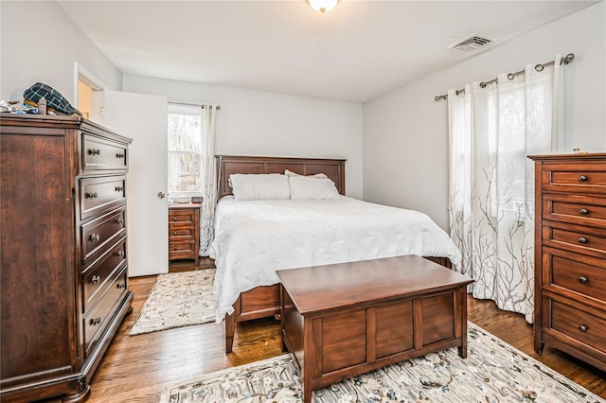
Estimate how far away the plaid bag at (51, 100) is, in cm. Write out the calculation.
Edges: (23, 98), (81, 113)
Physical size ≈ 32.6 cm
Apparent size = √((81 - 23)² + (113 - 98)²) = 60 px
Focal length ≈ 280 px
Depth = focal length · physical size / apparent size = 280 · 32.6 / 60 = 152.1 cm
